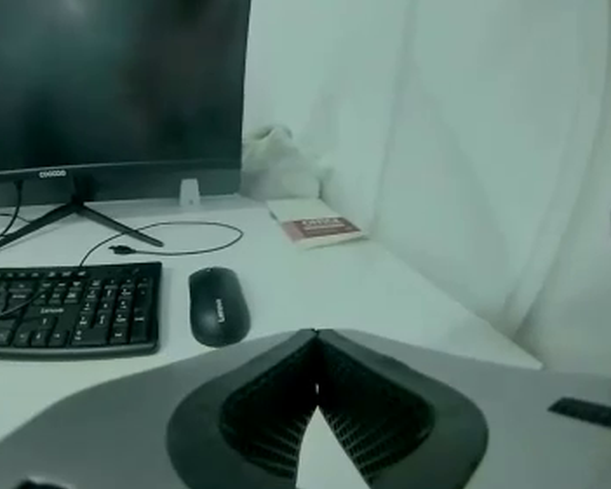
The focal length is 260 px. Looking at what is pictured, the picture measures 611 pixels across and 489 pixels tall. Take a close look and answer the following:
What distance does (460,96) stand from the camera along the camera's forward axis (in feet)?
0.969

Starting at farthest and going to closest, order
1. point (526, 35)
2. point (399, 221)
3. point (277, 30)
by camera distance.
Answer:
point (277, 30)
point (399, 221)
point (526, 35)

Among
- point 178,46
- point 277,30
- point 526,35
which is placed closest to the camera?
point 526,35

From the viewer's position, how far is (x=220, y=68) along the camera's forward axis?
331mm

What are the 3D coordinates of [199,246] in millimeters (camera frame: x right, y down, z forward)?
(-163, 5, 390)

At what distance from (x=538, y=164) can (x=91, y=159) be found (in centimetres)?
58.2

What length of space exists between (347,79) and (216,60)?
304 mm

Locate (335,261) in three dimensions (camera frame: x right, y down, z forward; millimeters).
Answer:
(45, 27, 406)

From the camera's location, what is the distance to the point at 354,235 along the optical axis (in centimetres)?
47.2

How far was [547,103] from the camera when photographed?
0.201 m

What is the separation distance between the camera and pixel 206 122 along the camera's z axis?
0.362 meters

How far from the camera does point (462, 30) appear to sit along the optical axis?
26.0 cm

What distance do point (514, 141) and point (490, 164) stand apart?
0.140 feet

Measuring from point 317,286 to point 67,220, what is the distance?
0.449m

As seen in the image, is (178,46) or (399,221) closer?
(178,46)

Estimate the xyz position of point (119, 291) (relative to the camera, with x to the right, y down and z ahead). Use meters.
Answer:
(-0.199, 0.056, 0.252)

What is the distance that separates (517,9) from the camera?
186mm

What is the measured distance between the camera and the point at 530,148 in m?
0.233

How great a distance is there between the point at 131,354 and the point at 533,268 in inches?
16.96

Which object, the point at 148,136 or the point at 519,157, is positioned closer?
the point at 519,157

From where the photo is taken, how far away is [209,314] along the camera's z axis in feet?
0.816

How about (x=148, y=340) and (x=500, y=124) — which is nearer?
(x=148, y=340)

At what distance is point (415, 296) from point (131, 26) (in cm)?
54.4
